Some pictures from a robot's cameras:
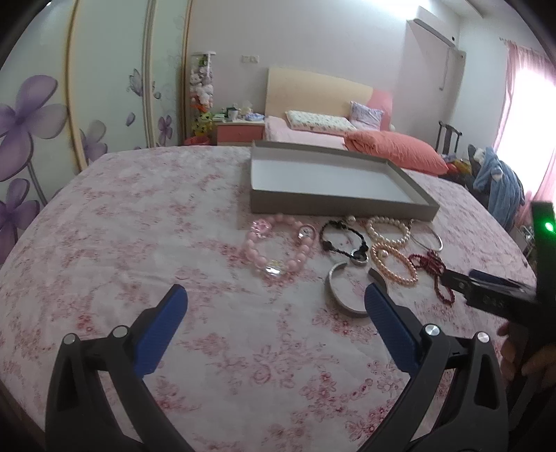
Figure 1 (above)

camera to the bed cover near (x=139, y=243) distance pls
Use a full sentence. The distance between the camera and the bed cover near (x=139, y=243) comes out to 8 in.
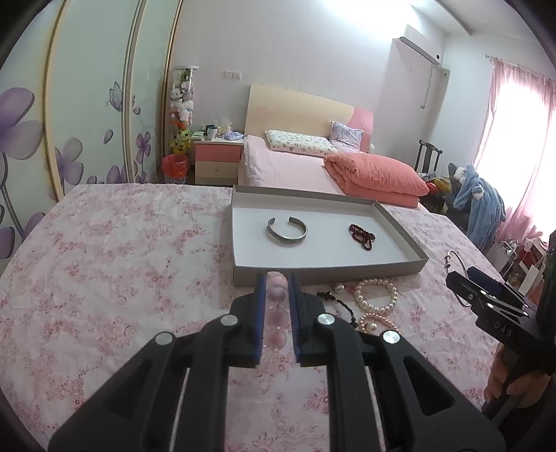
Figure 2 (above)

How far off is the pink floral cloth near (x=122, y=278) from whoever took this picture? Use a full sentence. The image puts the pink floral cloth near (x=122, y=278) at a depth of 8 in.
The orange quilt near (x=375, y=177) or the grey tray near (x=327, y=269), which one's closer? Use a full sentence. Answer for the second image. Between the grey tray near (x=327, y=269) and the orange quilt near (x=375, y=177), the one closer to the camera is the grey tray.
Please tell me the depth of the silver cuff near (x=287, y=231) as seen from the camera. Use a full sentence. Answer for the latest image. Measured from the camera, the silver cuff near (x=287, y=231) is 14 in away.
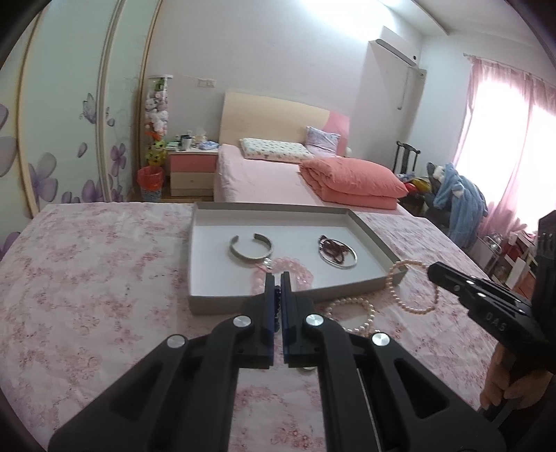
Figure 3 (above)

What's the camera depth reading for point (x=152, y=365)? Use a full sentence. Point (x=152, y=365) appears at a camera distance of 2 in.
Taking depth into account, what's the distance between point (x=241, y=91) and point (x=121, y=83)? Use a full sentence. The actual distance between point (x=241, y=91) and point (x=121, y=83) is close to 48 in.
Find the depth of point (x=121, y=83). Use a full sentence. In camera coordinates, point (x=121, y=83) has a depth of 41 in.
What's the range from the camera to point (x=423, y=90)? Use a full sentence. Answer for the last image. The distance from the camera to point (x=423, y=90) is 84 in.
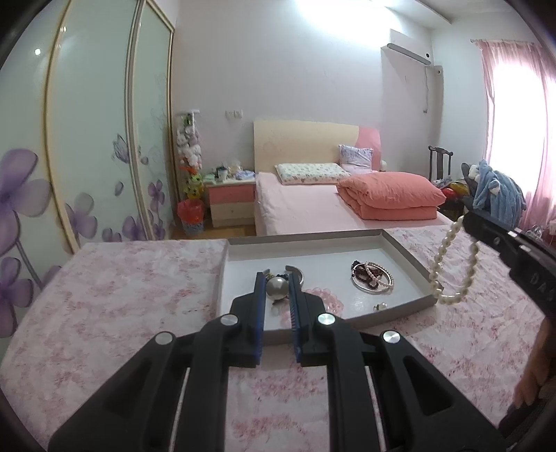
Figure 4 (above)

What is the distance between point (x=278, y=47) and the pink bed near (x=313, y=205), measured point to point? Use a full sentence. The real-world distance between point (x=278, y=47) and the pink bed near (x=313, y=205) is approximately 71 in.
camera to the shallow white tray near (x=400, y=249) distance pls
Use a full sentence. Along the camera's viewing axis, the shallow white tray near (x=400, y=249) is 14 in out.
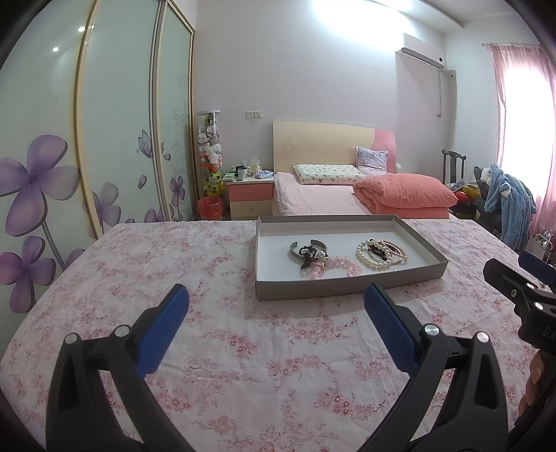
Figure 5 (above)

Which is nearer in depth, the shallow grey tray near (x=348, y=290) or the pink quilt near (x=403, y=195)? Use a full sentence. The nearer to the camera, of the shallow grey tray near (x=348, y=290) and the pink quilt near (x=403, y=195), is the shallow grey tray.
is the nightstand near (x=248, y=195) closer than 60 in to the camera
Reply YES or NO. NO.
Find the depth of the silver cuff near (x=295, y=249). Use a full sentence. The depth at the silver cuff near (x=295, y=249) is 15 in.
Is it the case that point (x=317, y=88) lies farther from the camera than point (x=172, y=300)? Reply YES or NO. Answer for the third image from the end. YES.
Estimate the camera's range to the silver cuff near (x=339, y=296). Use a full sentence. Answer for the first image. The silver cuff near (x=339, y=296) lies at roughly 8 in from the camera.
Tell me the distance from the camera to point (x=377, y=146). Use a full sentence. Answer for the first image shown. Along the camera's viewing axis, point (x=377, y=146) is 46 in out.
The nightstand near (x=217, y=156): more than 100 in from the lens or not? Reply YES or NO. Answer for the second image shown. NO.
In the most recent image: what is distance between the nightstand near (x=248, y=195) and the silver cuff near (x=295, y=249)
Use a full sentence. Going straight from the nightstand near (x=248, y=195) to the silver cuff near (x=295, y=249) covers 69 in.
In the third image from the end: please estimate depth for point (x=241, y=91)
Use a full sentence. Point (x=241, y=91) sits 73 in from the camera.
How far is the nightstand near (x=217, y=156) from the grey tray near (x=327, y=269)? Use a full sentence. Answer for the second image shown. Taking depth into account, the nightstand near (x=217, y=156) and the grey tray near (x=327, y=269) are 74 in apart.
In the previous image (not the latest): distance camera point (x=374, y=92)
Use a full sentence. The estimated depth of point (x=374, y=92) from the camera is 80 in.
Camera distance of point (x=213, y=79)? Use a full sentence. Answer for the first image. Relative to the camera, point (x=213, y=79) sits at a depth of 70 in.
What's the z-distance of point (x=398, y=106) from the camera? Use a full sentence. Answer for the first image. Point (x=398, y=106) lies at roughly 82 in from the camera.
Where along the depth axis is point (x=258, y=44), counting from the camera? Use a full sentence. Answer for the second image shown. Point (x=258, y=44) has a depth from the camera of 62 in.
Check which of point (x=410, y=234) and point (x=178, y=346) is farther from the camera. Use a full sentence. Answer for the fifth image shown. In terms of distance to the camera, between point (x=410, y=234) and point (x=178, y=346) the larger belongs to point (x=410, y=234).
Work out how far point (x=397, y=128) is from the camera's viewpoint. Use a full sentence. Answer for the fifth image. The camera is separated from point (x=397, y=128) by 86 in.
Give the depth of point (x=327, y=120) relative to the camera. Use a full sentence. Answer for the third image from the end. The distance between the camera and point (x=327, y=120) comes out to 87 in.
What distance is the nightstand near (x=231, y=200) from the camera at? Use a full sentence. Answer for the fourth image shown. From where the picture was taken, the nightstand near (x=231, y=200) is about 79 in away.
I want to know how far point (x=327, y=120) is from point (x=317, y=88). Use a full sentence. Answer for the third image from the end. Between point (x=327, y=120) and point (x=317, y=88), the distance is 16 in.
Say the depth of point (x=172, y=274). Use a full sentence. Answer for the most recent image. The depth of point (x=172, y=274) is 12 in.
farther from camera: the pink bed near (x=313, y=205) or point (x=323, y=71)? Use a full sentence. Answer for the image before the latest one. Between the pink bed near (x=313, y=205) and point (x=323, y=71), the one lying at greater depth is point (x=323, y=71).
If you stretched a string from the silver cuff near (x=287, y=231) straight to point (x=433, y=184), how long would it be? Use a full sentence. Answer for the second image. The segment joining the silver cuff near (x=287, y=231) and point (x=433, y=184) has a length of 95 in.
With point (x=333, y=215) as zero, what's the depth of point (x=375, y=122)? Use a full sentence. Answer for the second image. With point (x=333, y=215) set to zero depth, point (x=375, y=122) sits at 73 in.
